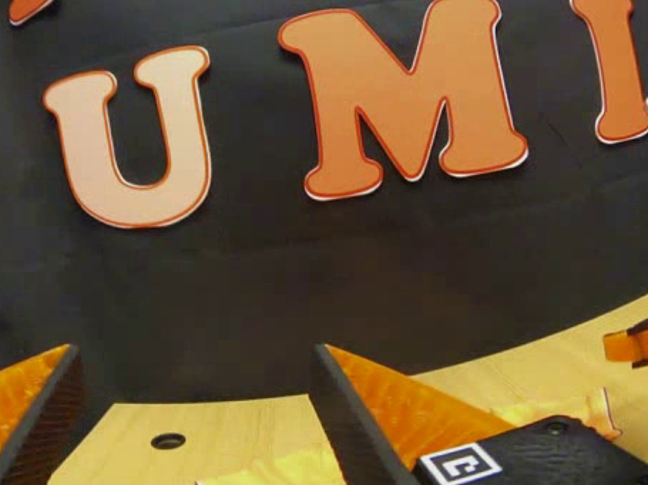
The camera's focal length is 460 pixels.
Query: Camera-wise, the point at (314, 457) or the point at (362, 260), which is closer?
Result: The point at (314, 457).
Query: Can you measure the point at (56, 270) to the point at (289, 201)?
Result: Roughly 43.7 centimeters.
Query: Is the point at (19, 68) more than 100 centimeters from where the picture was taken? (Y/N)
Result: N.
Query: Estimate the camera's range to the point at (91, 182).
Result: Roughly 68.5 centimeters.
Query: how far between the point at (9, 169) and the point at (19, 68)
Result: Roughly 22.3 centimeters.
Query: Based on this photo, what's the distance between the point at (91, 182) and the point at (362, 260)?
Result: Roughly 48.0 centimeters.
